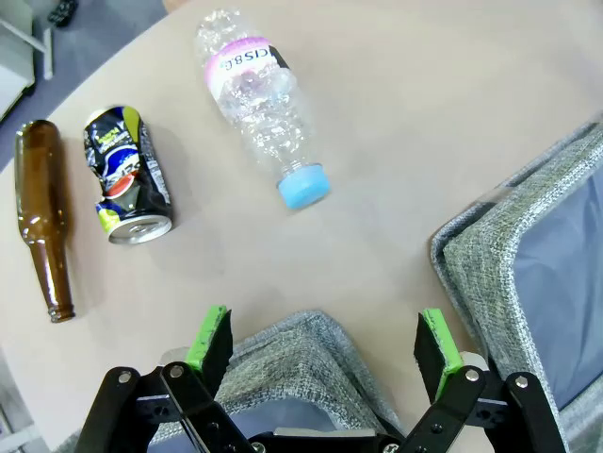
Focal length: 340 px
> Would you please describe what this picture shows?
A gripper with green-tipped fingers is above a light-coloured table holding a brown bottle, a dented drink can, a clear plastic bottle with a blue cap, and grey fabric bins.
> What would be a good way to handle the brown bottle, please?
Grip it gently but securely around its body, as it looks like glass and could break if dropped.
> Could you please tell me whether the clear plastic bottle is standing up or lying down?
Lying down
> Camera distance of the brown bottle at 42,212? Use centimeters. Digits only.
24.3
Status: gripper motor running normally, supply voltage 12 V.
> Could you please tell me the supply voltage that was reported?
12 V
